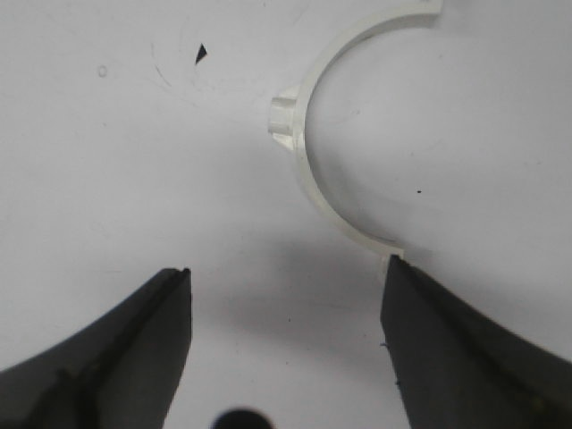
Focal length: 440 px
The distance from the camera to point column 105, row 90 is 22.6 centimetres.
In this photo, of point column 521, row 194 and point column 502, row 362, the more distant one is point column 521, row 194.
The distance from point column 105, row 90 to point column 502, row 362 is 21.6 centimetres.
